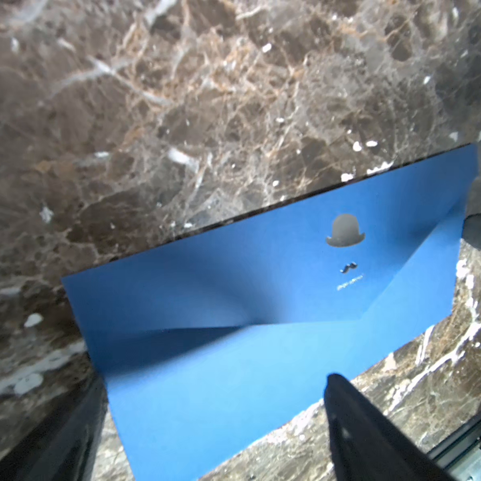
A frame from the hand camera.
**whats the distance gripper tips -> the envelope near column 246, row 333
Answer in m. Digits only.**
0.029

